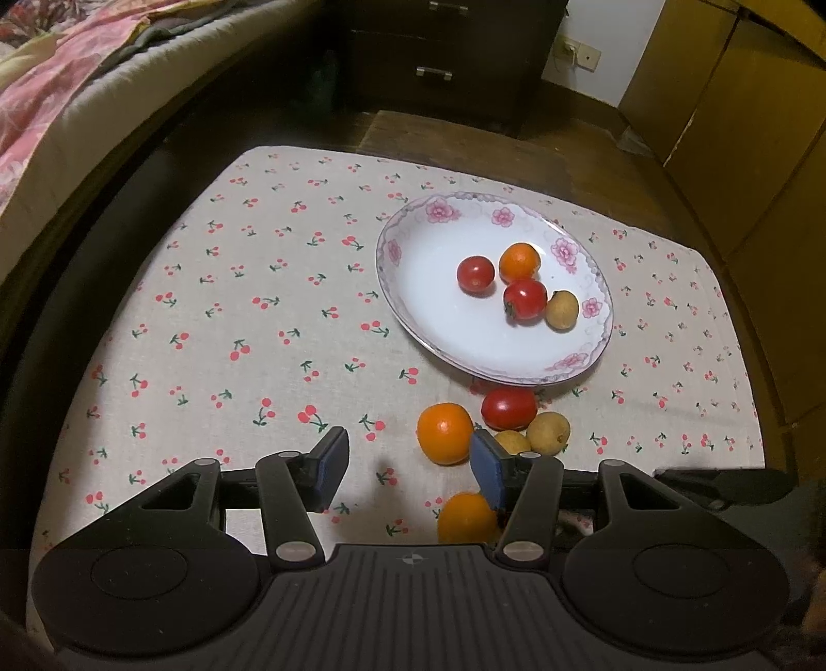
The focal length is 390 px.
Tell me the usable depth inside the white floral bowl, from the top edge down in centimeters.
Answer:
2.8 centimetres
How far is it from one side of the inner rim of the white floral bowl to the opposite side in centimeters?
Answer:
17.7 centimetres
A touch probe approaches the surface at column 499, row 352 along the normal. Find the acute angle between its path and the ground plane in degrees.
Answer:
85°
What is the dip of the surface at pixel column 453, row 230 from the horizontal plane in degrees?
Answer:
23°
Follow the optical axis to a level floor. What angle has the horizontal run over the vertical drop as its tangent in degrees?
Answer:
34°
